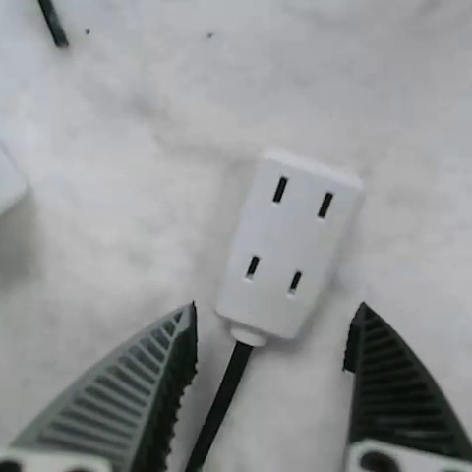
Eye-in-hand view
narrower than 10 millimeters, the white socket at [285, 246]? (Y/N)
N.

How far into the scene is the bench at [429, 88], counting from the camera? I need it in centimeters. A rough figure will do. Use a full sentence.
The estimated depth of the bench at [429, 88] from the camera is 12 centimeters.

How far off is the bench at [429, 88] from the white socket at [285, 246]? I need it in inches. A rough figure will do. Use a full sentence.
The actual distance between the white socket at [285, 246] and the bench at [429, 88] is close to 2 inches.

